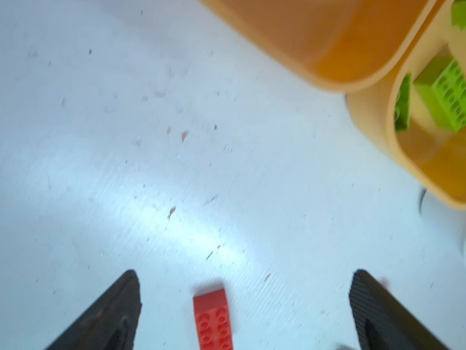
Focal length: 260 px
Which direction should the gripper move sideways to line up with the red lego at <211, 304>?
Left

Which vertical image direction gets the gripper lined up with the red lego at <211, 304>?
Down

